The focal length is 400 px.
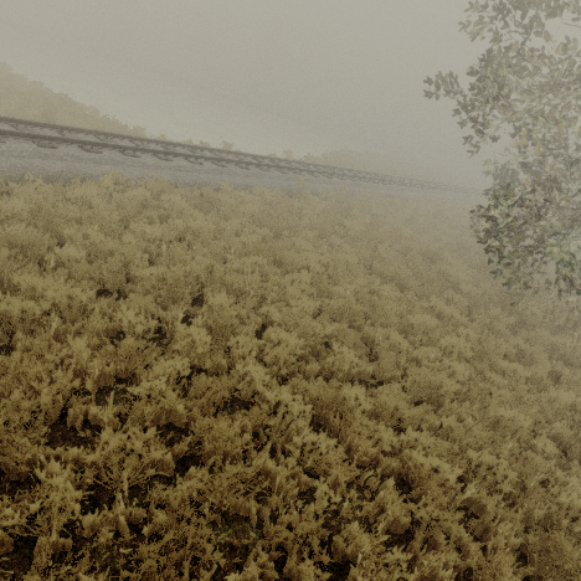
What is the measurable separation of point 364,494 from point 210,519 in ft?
6.20

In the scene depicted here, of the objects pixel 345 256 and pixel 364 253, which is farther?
pixel 364 253

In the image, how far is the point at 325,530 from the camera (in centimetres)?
413

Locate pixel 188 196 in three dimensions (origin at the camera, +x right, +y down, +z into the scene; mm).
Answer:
(-3071, -2811, 12166)

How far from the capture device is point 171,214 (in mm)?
10016

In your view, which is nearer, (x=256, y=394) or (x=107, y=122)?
(x=256, y=394)

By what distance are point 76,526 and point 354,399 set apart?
3621 millimetres

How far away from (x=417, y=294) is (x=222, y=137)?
24382 millimetres

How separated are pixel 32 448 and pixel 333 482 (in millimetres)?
3092

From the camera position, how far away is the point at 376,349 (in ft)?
24.6

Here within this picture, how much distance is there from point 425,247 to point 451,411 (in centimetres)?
879

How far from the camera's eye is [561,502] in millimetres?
4886

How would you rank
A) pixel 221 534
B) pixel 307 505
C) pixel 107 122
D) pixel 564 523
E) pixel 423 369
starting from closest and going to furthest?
pixel 221 534 < pixel 307 505 < pixel 564 523 < pixel 423 369 < pixel 107 122

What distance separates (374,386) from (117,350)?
13.4 feet

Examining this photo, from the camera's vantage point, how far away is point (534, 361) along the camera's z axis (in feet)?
28.4

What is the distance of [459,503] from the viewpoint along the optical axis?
4.90m

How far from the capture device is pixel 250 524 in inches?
156

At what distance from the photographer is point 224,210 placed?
38.3ft

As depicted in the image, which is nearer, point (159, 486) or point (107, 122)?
point (159, 486)

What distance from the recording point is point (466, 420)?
5983 mm

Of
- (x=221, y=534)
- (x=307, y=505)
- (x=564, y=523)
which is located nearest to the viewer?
(x=221, y=534)

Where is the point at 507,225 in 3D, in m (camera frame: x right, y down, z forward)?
(5.26, -1.57, 9.59)
